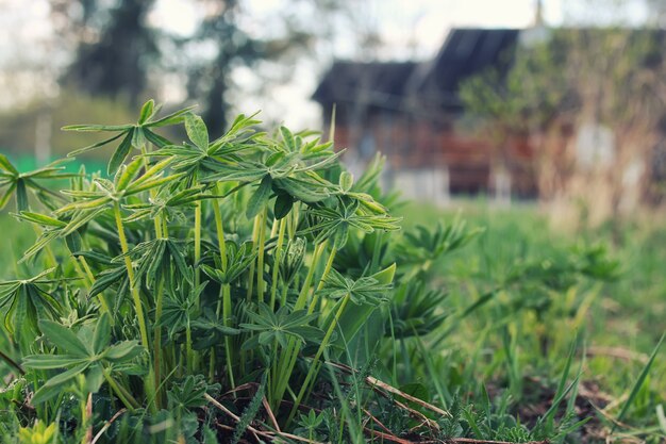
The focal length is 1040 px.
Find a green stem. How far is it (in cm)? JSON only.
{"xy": [293, 343], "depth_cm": 93.4}
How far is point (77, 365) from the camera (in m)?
0.842
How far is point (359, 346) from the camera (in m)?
0.997
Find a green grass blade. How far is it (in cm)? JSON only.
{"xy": [638, 383], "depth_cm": 98.3}
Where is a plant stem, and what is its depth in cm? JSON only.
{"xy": [225, 296], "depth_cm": 91.4}
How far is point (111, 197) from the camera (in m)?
0.843
